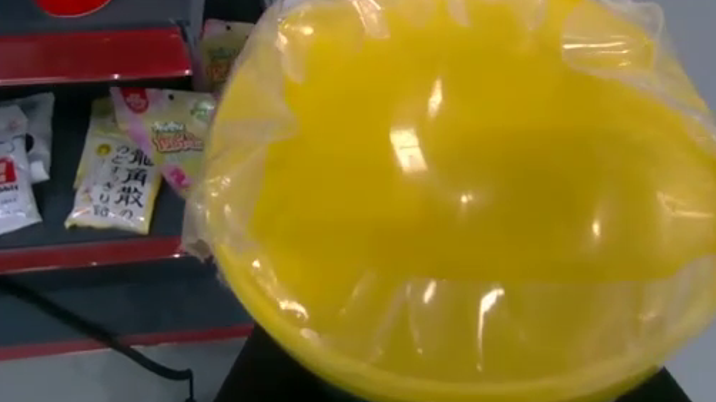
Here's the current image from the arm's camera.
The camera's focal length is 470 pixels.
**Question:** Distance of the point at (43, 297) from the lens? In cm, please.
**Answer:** 114cm

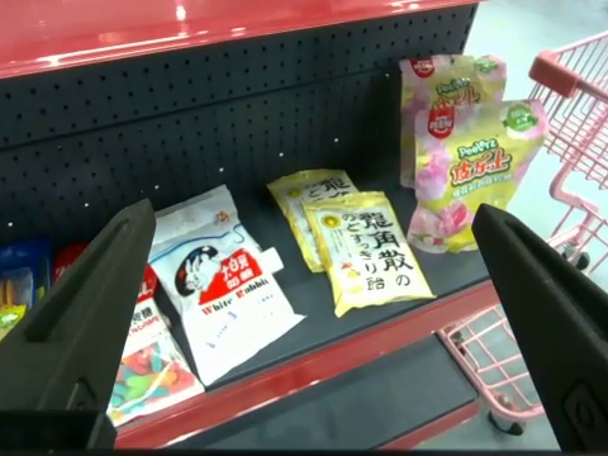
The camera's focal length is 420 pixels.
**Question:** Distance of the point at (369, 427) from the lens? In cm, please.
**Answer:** 81cm

